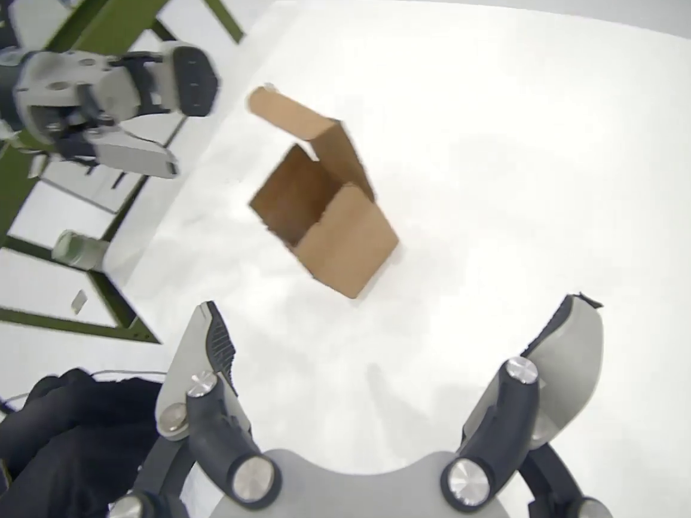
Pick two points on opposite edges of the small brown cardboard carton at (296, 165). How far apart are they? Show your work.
Actual span ≈ 18.8 cm
Endpoints: (259, 88), (359, 293)
Span in the image = √((359 - 259)² + (293 - 88)²) = 228 px
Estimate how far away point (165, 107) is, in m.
0.240
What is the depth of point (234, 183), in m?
0.420
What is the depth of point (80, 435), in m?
0.530
